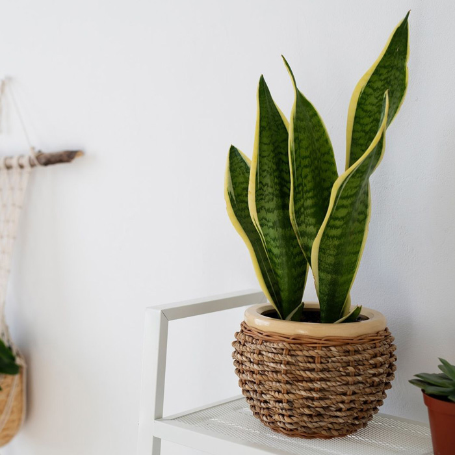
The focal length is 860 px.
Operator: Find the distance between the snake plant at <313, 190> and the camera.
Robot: approx. 37.3 in
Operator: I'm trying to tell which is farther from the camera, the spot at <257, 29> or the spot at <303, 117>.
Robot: the spot at <257, 29>
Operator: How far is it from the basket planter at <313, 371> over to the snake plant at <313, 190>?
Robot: approx. 7.8 in
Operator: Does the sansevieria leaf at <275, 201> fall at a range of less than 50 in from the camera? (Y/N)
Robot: Y
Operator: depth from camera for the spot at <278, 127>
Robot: approx. 38.9 in
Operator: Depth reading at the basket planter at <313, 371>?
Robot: approx. 35.2 in
